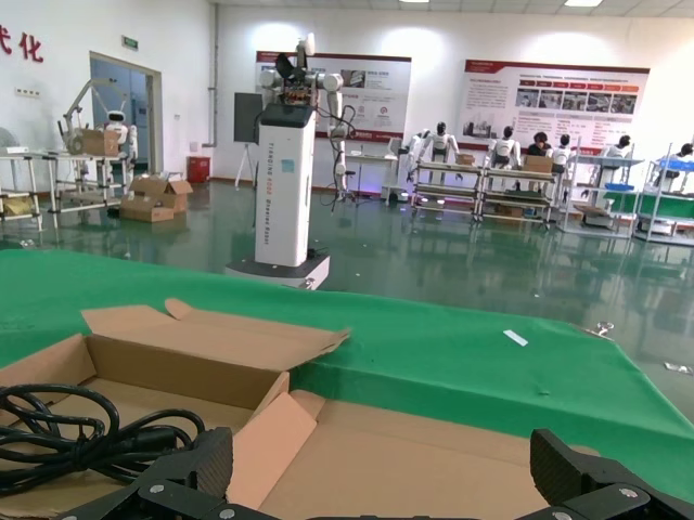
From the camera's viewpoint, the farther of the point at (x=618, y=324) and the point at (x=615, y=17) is the point at (x=615, y=17).
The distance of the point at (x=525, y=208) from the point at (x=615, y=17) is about 2.79 m.
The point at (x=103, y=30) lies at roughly 5.22 m from the camera.
